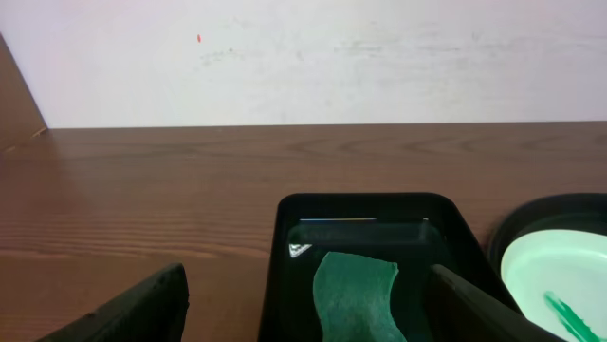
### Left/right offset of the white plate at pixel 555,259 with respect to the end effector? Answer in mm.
right by 243

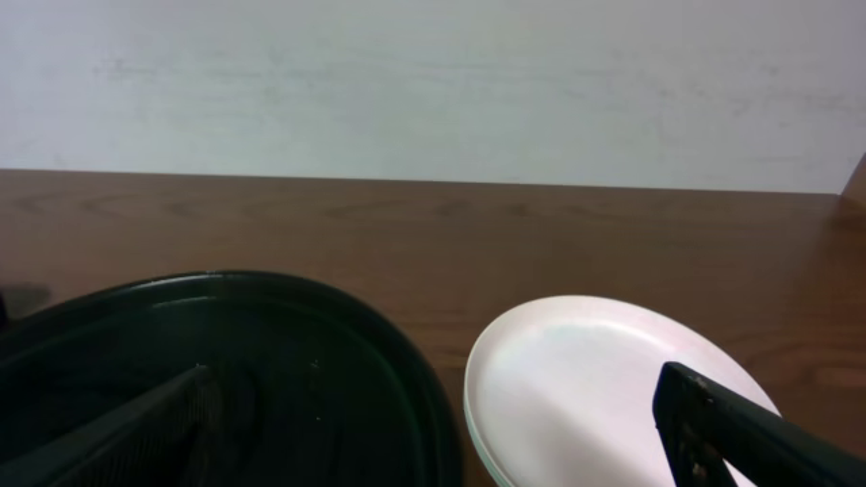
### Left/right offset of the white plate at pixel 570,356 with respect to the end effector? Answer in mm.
right by 103

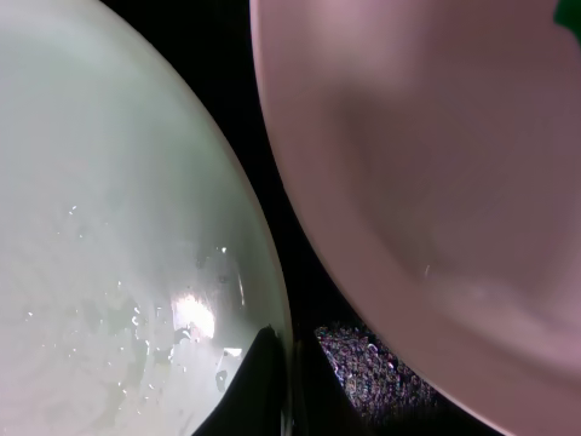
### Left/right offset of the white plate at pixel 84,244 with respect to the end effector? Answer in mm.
left by 54

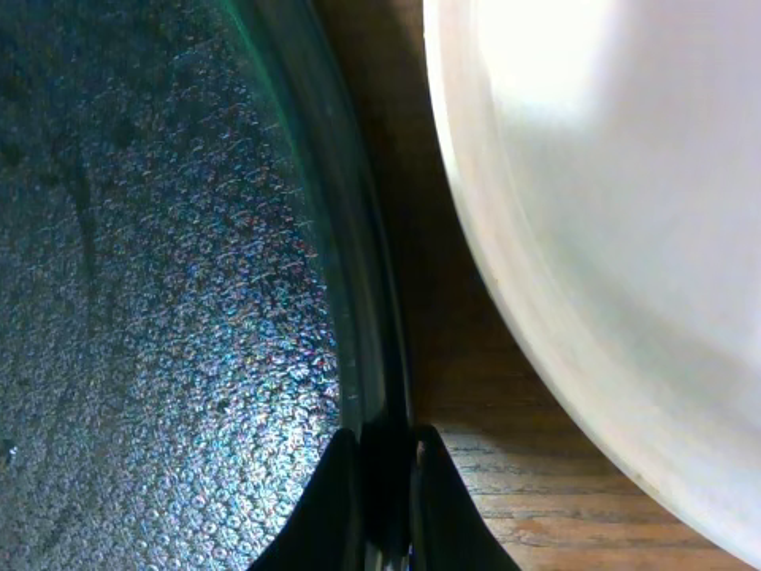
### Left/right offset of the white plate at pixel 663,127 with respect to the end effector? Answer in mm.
right by 50

